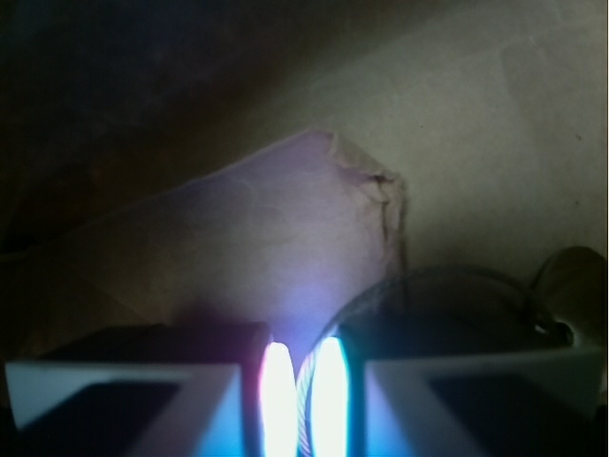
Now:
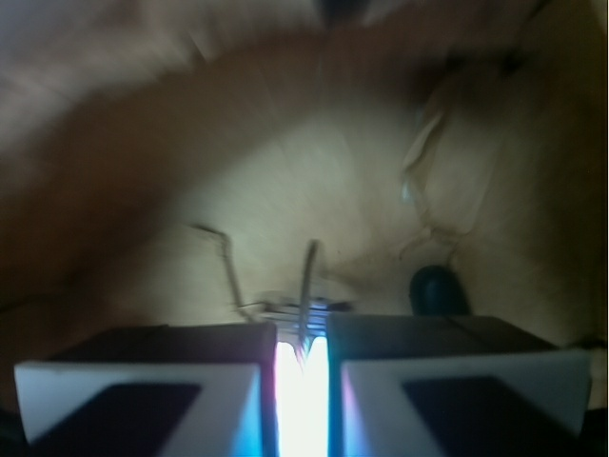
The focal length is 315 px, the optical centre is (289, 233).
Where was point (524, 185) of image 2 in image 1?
out of view
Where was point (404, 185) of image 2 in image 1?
out of view
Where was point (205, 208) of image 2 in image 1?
[355, 113]
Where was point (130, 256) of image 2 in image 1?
[166, 205]
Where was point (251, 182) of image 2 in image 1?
[483, 61]
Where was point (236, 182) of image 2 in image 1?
[444, 57]
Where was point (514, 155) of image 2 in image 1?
out of view
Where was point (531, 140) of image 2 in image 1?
out of view
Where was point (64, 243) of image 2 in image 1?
[13, 132]
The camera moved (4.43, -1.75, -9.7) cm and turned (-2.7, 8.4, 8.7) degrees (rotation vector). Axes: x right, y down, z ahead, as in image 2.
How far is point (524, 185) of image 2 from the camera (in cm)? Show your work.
Match in image 1: out of view, so can't triangulate
Depth ≈ 14.1 cm
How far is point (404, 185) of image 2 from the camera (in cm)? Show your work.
Match in image 1: out of view, so can't triangulate
Depth ≈ 15.1 cm
